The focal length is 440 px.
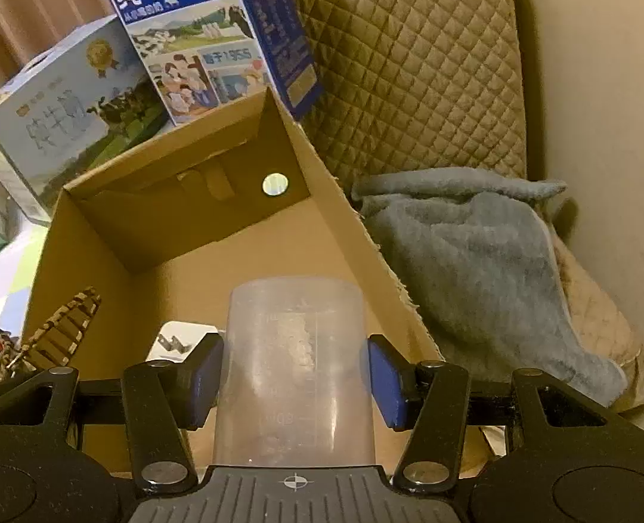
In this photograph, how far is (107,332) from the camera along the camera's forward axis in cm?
34.0

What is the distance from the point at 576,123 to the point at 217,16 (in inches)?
24.54

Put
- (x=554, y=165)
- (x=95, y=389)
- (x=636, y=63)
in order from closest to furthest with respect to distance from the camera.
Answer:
(x=95, y=389), (x=636, y=63), (x=554, y=165)

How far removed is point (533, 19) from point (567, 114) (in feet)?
0.59

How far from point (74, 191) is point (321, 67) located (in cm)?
40.1

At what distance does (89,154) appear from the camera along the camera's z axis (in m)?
0.56

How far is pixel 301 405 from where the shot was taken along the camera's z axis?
0.11 metres

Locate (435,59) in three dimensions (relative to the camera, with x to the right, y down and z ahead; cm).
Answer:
(18.2, -31.3, 63.4)

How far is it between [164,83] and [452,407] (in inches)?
24.71

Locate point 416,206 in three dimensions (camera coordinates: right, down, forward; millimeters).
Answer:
(152, -87, 705)

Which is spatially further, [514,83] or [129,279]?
[514,83]

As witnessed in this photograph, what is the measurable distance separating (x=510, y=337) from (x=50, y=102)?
0.70m

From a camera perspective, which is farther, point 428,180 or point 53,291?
point 428,180

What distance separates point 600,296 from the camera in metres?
0.62

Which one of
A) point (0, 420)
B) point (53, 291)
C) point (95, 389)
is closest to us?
point (0, 420)

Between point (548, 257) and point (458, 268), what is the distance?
14.2 cm

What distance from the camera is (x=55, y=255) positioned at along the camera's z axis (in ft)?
1.00

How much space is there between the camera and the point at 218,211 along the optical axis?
41.9 cm

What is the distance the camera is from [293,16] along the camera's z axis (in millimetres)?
504

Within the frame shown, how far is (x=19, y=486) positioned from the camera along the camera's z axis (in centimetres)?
4.6

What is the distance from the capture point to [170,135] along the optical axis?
352mm

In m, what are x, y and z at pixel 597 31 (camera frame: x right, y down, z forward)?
(0.424, -0.337, 0.515)

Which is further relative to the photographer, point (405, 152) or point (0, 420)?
point (405, 152)
